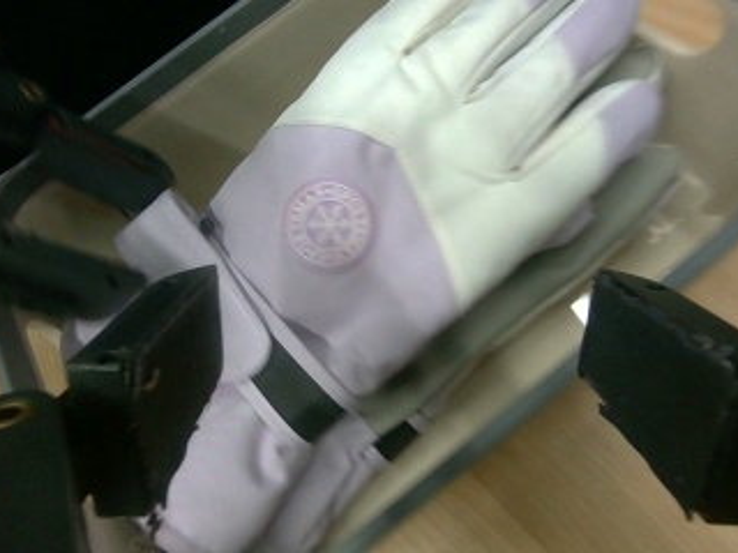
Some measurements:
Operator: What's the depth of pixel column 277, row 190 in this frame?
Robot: ~0.16 m.
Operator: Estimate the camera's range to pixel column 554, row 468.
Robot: ~0.19 m.
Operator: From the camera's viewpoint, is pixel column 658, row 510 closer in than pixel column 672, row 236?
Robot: Yes.
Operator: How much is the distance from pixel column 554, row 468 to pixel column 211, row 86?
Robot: ~0.21 m.
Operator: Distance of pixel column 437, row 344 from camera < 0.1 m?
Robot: No.
